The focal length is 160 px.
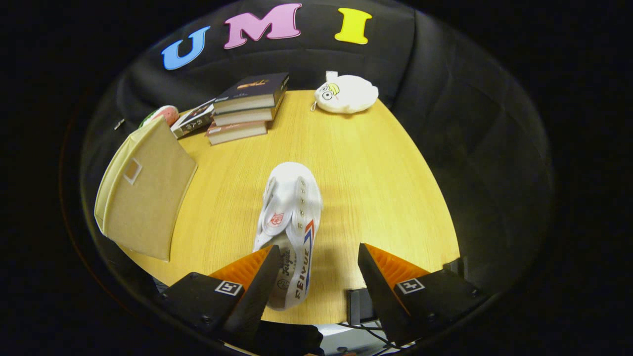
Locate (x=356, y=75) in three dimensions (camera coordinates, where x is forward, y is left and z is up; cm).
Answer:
(62.4, -17.9, 62.3)

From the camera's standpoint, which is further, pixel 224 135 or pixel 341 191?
pixel 224 135

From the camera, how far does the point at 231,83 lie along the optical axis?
54.0cm

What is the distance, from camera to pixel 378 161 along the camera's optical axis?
0.316 m

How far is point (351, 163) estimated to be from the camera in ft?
1.036

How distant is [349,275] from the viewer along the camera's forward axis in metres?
0.196

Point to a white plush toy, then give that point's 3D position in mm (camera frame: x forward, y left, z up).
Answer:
[345, 93], at (372, -67, 283)

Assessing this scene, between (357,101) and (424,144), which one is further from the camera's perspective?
(424,144)

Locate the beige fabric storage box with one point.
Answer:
(144, 195)

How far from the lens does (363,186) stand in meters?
0.282

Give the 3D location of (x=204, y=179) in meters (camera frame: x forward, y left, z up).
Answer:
(0.298, 0.261, 0.012)

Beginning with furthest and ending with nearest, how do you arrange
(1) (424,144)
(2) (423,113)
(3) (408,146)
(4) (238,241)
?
(1) (424,144) > (2) (423,113) > (3) (408,146) > (4) (238,241)

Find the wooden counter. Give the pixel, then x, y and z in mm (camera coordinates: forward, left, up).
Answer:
(375, 188), at (279, -97, -9)

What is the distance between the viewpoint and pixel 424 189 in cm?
27.3

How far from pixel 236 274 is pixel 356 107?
0.470 metres

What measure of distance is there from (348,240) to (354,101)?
1.277 feet

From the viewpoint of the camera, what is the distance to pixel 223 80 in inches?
20.12

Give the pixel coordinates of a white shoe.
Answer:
(289, 232)

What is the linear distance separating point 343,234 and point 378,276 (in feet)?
0.487

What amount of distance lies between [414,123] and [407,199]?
709 millimetres

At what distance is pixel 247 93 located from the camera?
0.300 meters
